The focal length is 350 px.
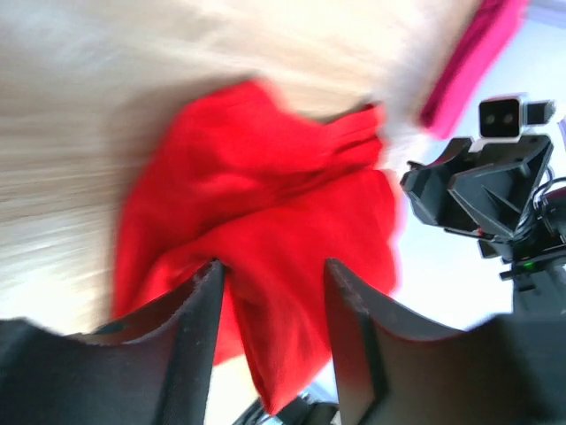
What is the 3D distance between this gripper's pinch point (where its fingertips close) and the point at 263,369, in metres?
0.057

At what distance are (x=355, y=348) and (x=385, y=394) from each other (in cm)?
2.3

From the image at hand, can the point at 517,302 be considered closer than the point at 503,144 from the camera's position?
No

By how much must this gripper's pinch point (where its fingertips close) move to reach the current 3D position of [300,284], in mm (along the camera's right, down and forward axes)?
(12, 18, 31)

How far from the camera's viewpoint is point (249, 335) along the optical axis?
0.164 metres

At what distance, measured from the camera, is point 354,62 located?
0.248m

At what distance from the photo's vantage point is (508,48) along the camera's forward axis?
1.952 ft

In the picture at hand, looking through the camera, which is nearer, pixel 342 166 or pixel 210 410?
pixel 342 166

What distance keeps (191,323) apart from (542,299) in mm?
400

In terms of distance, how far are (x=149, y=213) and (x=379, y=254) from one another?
0.524 feet

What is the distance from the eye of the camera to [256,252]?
0.575 feet

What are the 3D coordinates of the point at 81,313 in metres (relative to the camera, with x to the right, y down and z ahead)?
(-0.093, 0.046, 0.159)

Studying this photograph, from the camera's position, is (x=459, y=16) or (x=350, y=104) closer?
(x=350, y=104)

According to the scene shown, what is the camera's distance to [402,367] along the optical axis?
5.9cm

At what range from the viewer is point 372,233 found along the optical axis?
251 mm

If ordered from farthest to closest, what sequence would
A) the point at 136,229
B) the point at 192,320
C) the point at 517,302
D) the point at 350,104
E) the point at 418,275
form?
the point at 418,275, the point at 517,302, the point at 350,104, the point at 136,229, the point at 192,320

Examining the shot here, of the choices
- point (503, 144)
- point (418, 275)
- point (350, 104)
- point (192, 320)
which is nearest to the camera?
point (192, 320)

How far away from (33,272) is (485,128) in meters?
0.416

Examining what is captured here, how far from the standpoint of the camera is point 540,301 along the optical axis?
35.7 cm

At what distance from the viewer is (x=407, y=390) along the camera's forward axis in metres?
0.060

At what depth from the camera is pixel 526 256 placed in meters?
0.375

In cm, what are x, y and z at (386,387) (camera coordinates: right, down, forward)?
(2.0, 3.4, 6.7)

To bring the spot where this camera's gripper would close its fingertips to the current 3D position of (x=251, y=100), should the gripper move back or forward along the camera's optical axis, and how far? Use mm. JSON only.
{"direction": "forward", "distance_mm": 21}

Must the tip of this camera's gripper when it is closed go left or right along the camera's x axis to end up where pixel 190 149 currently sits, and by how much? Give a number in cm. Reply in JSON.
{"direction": "left", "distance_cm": 3.8}

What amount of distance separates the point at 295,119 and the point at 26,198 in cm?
14.4

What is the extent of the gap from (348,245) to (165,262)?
4.65 inches

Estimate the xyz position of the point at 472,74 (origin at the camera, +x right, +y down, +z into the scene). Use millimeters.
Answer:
(251, -185, 456)
